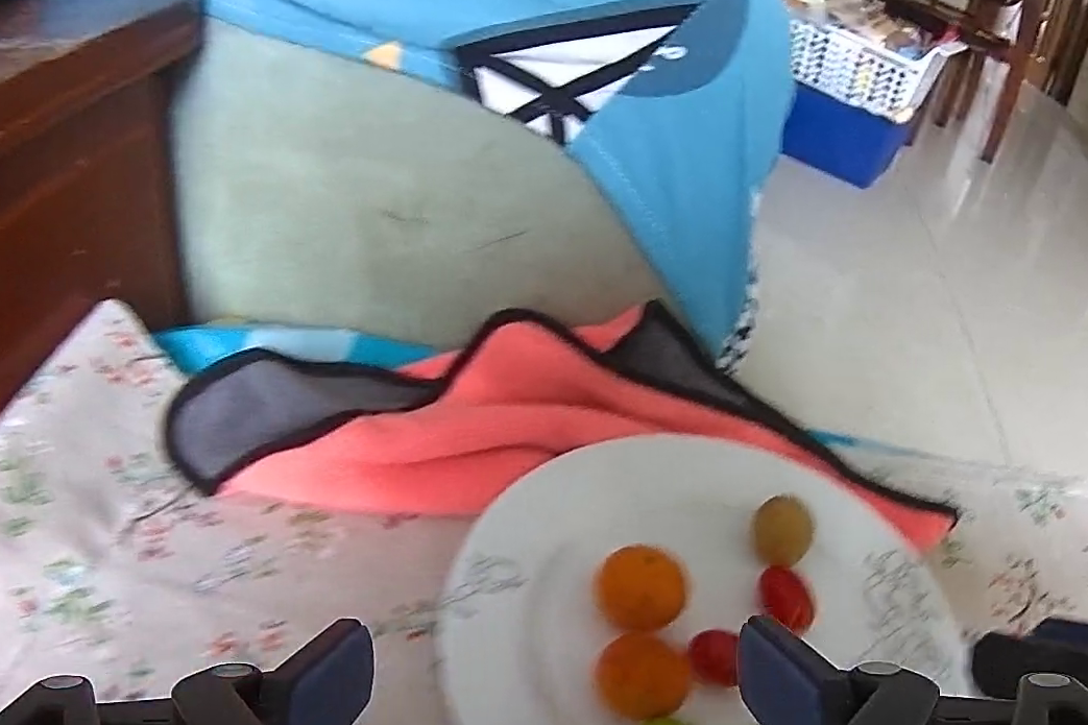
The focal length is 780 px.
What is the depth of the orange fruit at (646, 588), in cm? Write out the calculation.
Actual size ≈ 3.3 cm
Edges: (594, 588), (686, 588)
Size in pixels = 686 − 594 = 92 px
Distance = focal length × actual size ÷ size in pixels = 780 × 3.3 ÷ 92 = 28.0 cm
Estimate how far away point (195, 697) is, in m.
0.090
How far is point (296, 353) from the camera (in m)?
0.399
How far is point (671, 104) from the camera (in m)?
0.319
